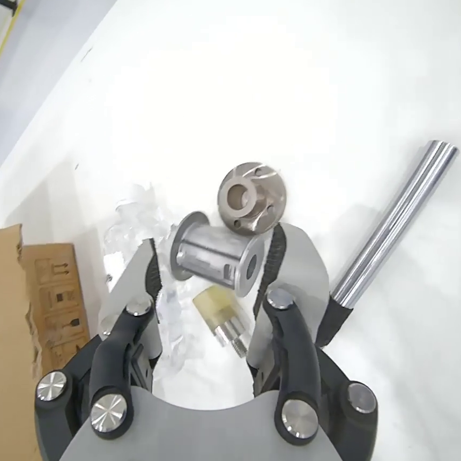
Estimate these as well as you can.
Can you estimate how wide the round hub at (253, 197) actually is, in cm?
5
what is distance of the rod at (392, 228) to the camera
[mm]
145
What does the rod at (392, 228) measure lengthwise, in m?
0.11
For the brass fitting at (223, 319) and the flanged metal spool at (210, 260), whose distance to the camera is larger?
brass fitting
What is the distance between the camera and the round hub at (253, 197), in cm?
17
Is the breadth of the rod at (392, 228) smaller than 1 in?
Yes
